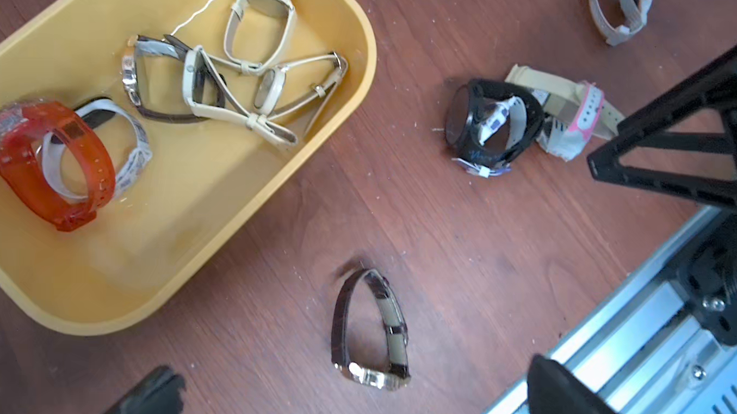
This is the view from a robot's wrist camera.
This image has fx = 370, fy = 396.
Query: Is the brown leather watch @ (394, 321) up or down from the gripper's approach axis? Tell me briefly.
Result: Move the gripper down.
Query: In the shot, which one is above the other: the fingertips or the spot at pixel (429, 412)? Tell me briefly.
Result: In the shot, the fingertips are above the spot at pixel (429, 412).
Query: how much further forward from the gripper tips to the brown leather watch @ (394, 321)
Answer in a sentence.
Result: Projected onto the approach axis, the distance from the fingertips to the brown leather watch @ (394, 321) comes to 11.6 centimetres.
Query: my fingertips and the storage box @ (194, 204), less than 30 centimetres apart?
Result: yes
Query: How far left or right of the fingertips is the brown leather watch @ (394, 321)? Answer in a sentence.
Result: The off-center distance of the brown leather watch @ (394, 321) from the gripper centerline is 2.3 centimetres right.
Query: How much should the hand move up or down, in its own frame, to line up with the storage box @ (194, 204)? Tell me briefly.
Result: Shift 5.7 centimetres down.
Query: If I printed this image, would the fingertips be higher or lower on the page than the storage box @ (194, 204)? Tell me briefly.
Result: In the image, the fingertips appear lower than the storage box @ (194, 204).
